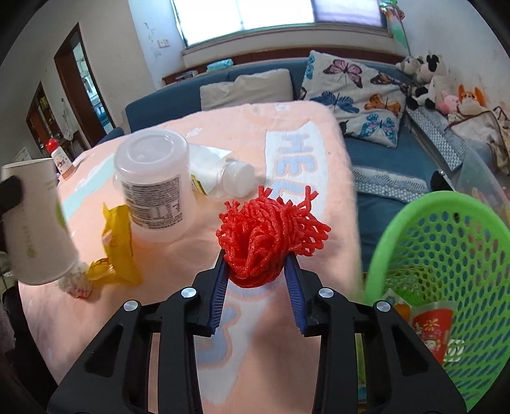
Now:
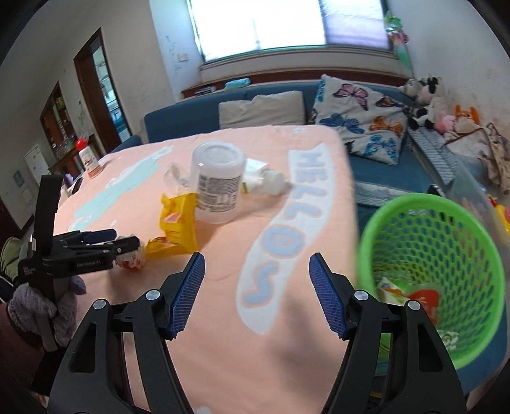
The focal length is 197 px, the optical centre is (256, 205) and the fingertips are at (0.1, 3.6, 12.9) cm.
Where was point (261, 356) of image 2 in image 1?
out of view
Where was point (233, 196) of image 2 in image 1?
[175, 206]
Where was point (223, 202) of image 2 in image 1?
[161, 215]
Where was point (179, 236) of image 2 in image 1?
[113, 262]
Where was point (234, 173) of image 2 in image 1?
[166, 175]
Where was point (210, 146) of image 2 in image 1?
[140, 139]
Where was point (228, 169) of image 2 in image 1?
[157, 170]
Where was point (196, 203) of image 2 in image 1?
[130, 218]
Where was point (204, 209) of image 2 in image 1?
[141, 225]
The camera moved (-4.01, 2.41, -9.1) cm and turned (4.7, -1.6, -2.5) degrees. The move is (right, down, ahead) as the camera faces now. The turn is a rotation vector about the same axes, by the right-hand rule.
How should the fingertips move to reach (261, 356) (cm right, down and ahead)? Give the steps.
Match in image 1: out of view, so can't triangulate
Depth by eye ≈ 14.6 cm
Right of the camera ≈ 0.4 cm
Down from the camera ≈ 14.4 cm
From the fingertips = (right, down, depth) − fingertips = (0.4, 14.4, 14.6) − (0.1, 3.6, 12.9) = (0.3, 10.8, 1.7) cm
If I closed now, would that point be between the fingertips? no
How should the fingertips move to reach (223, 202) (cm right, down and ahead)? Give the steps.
Match in image 1: (161, 215)
Lens distortion: too large to triangulate
Depth by eye ≈ 26.0 cm
Right of the camera ≈ -4.5 cm
Down from the camera ≈ -0.5 cm
From the fingertips = (right, down, depth) − fingertips = (-4.5, -0.5, 26.0) − (0.1, 3.6, 12.9) = (-4.6, -4.1, 13.1) cm
If I closed now, would that point be between the fingertips? no
